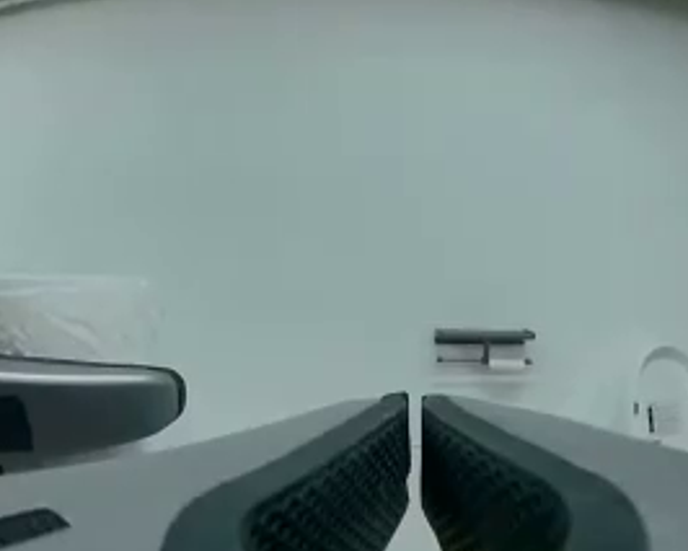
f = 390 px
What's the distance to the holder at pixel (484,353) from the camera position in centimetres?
111 cm
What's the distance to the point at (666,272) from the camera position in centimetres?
110 cm
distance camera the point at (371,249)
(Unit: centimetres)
123 cm
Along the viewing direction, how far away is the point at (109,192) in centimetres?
137 cm
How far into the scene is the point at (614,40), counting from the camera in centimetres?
117 cm
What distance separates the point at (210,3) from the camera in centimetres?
139 cm
